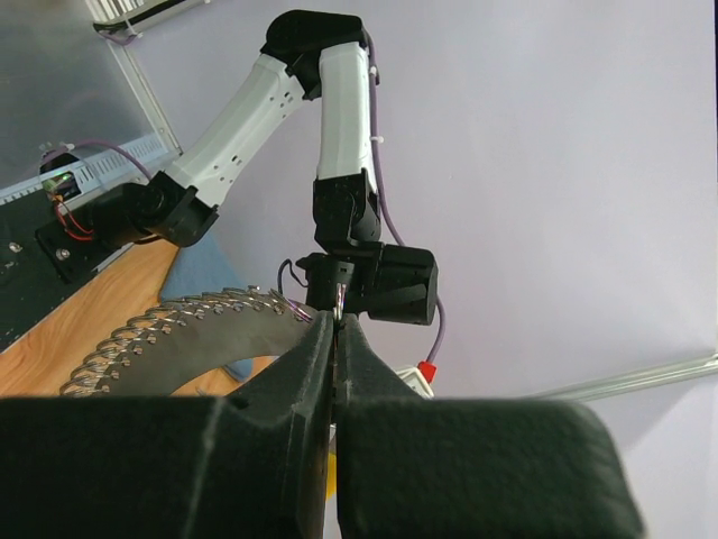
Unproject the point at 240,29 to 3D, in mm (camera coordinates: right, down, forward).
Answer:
(-193, -399, 729)

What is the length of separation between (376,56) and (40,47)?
0.481 m

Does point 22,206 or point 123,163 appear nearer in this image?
point 22,206

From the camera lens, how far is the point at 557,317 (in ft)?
3.100

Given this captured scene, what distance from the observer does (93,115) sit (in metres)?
0.624

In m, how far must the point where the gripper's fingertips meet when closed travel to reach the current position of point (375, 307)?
0.254

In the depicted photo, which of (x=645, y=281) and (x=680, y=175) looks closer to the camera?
(x=680, y=175)

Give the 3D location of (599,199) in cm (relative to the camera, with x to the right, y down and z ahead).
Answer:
(46.4, -12.8, 82.3)

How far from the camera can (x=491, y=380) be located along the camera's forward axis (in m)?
1.033

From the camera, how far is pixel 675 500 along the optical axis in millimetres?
836

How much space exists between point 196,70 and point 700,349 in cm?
119.3

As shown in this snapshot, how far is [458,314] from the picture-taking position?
0.957 metres

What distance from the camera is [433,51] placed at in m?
0.725

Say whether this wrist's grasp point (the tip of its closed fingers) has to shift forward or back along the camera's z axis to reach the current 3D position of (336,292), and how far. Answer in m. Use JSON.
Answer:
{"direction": "forward", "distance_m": 0.266}

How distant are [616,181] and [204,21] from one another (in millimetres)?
785

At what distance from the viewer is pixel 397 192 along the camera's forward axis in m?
0.840

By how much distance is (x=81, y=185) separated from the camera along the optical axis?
562 millimetres

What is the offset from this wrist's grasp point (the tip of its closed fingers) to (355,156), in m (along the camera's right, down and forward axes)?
(0.006, -0.135, 0.310)

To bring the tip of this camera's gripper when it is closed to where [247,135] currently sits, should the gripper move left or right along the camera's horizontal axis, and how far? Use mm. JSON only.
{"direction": "left", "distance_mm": 127}

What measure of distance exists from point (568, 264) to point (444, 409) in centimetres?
95.6

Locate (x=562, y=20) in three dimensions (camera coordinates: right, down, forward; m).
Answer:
(0.332, -0.394, 0.692)

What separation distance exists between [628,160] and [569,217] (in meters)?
0.140

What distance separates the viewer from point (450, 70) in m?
0.736

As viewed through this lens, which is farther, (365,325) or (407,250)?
(365,325)

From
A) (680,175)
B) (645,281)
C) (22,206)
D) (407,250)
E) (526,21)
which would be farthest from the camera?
(645,281)

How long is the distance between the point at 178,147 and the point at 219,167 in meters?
0.353

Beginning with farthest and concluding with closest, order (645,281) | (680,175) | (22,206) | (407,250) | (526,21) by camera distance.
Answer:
(645,281)
(680,175)
(526,21)
(22,206)
(407,250)
